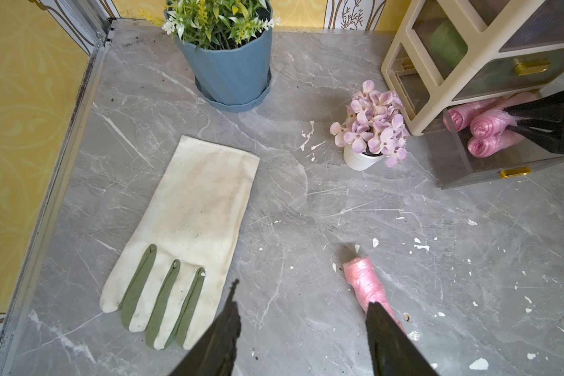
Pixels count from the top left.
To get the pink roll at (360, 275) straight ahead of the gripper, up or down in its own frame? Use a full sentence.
In the gripper's own frame, the vertical direction toward the pink roll at (360, 275) is down.
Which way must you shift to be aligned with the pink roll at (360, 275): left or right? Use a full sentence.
With the gripper as reference, the pink roll at (360, 275) sits to the right.
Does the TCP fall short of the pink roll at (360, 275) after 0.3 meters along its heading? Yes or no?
No
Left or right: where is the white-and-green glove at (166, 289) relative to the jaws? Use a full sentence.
From the hand's current position, the white-and-green glove is to the left.
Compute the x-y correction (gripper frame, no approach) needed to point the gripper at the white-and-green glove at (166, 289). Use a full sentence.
The sideways and vertical offset from the gripper's axis to the white-and-green glove at (166, 289) is 0.166 meters left and 0.137 meters down.
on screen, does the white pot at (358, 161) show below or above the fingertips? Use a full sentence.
In the photo, the white pot at (358, 161) is above the fingertips.
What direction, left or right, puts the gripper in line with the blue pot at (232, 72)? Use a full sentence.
In this image, the blue pot at (232, 72) sits on the gripper's left.
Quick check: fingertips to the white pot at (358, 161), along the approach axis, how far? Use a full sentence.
Counting only the direction the gripper points, the white pot at (358, 161) is ahead of the jaw tips by 0.255 meters.
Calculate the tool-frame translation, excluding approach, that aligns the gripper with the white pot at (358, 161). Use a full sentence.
To center the white pot at (358, 161) on the tool axis, the gripper moves 0.088 meters right and 0.026 meters down.
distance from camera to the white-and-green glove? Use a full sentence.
The camera is separated from the white-and-green glove by 0.271 meters.
